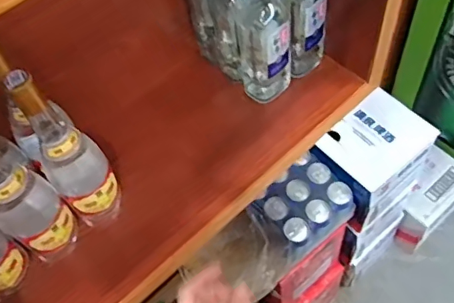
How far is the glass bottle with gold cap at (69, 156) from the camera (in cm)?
60.8
